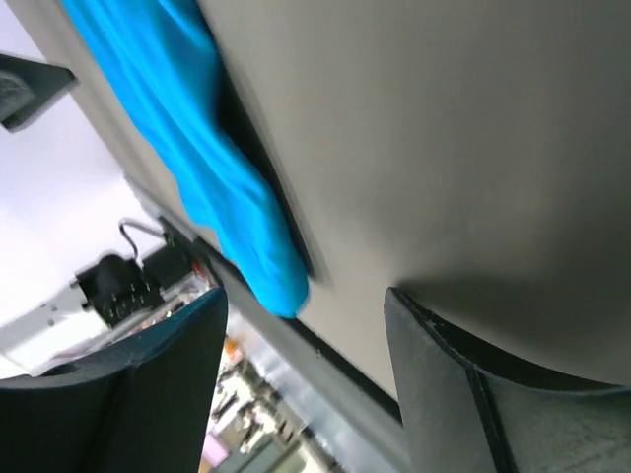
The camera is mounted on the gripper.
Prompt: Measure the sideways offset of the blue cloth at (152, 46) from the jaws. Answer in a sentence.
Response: The sideways correction needed to align the end effector with the blue cloth is 5.8 centimetres to the left.

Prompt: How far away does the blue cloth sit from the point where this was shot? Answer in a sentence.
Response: The estimated depth of the blue cloth from the camera is 14.6 centimetres.

